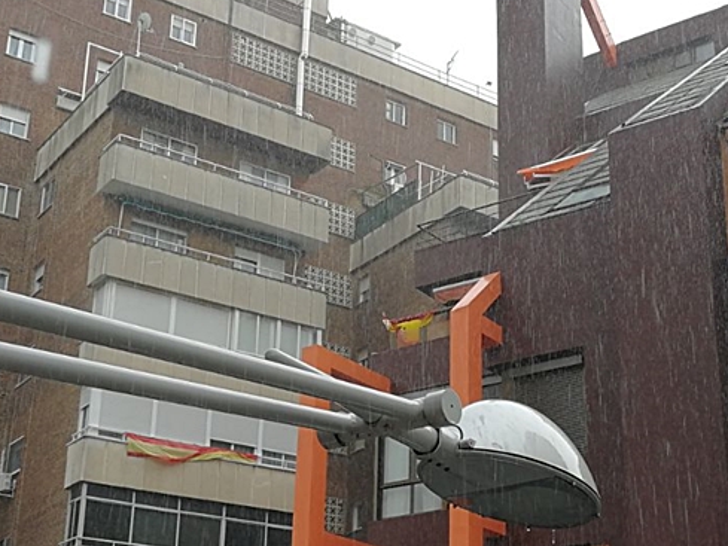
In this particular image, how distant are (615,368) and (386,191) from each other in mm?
23738

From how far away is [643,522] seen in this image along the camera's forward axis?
16.4m

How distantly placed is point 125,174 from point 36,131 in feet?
22.4

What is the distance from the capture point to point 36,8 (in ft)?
127

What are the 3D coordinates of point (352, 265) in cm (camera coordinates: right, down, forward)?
(-32, -21, 3936)

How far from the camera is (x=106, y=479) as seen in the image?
92.5ft

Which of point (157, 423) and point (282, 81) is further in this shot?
point (282, 81)

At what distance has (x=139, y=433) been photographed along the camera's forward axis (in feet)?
95.5

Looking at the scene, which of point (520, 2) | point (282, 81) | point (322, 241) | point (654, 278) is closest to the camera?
point (654, 278)

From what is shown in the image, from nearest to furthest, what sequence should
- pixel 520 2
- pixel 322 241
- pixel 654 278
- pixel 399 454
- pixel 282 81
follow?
pixel 654 278 → pixel 399 454 → pixel 520 2 → pixel 322 241 → pixel 282 81

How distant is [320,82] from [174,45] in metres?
4.63

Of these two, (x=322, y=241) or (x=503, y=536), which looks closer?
(x=503, y=536)

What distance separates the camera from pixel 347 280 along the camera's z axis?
128 ft

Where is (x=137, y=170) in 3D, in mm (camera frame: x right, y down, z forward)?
(-5003, -2279, 31762)

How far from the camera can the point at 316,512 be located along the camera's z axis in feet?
64.5

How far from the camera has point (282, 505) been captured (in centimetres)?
3065

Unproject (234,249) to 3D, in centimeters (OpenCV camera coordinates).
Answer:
(-308, -57, 3399)

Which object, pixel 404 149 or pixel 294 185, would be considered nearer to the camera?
pixel 294 185

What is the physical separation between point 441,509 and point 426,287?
12.0 feet

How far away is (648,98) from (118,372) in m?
21.7

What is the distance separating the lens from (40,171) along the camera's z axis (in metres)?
36.1

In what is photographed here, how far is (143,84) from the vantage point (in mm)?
32863

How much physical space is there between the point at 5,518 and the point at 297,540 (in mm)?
14196
